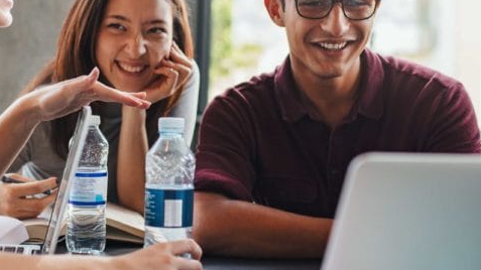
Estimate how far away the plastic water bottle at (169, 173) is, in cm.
141.8
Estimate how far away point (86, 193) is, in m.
1.592
